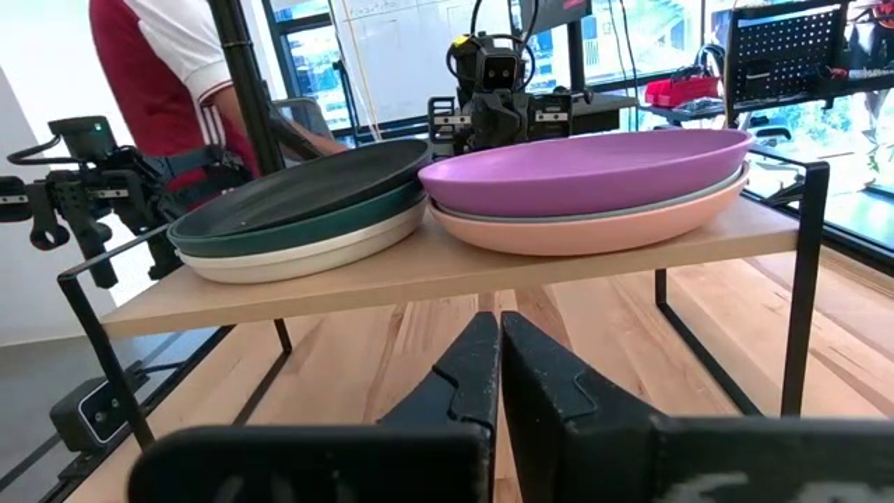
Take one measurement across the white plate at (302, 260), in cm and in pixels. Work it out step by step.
Actual size ≈ 14.7 cm
Edge pixels: (199, 275), (418, 225)
Apparent size = √((418 - 199)² + (275 - 225)²) = 225 px
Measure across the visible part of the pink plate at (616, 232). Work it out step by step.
Actual size ≈ 14.6 cm
Edge pixels: (458, 237), (732, 202)
Apparent size = √((732 - 458)² + (237 - 202)²) = 276 px
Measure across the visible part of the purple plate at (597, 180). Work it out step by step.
Actual size ≈ 16.2 cm
Edge pixels: (428, 189), (742, 159)
Apparent size = √((742 - 428)² + (189 - 159)²) = 315 px
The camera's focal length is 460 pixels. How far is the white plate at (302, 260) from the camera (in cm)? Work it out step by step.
Depth = focal length · actual size / apparent size = 460 · 14.7 / 225 = 30.1 cm
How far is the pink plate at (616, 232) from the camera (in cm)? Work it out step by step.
Depth = focal length · actual size / apparent size = 460 · 14.6 / 276 = 24.3 cm
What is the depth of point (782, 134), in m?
3.154
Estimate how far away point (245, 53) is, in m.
0.691
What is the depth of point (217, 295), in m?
0.279
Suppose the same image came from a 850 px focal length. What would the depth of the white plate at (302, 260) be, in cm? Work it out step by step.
Depth = focal length · actual size / apparent size = 850 · 14.7 / 225 = 55.5 cm
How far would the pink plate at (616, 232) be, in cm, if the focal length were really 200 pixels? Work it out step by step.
Depth = focal length · actual size / apparent size = 200 · 14.6 / 276 = 10.6 cm
